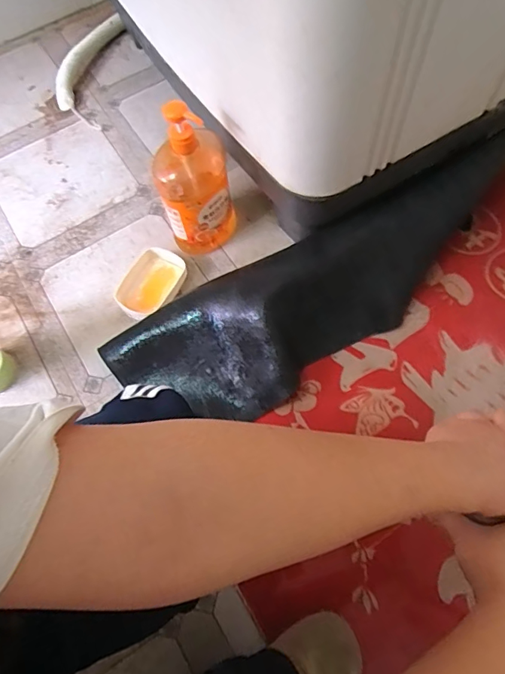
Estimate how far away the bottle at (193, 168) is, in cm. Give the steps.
Opposite edges: (177, 99), (204, 254)
True size: about 24.4 cm
Size in pixels = sqrt((204 - 177)^2 + (254 - 99)^2) = 157 px
Focal length: about 470 px
Depth = focal length * true size / size in pixels = 470 * 24.4 / 157 = 73.0 cm
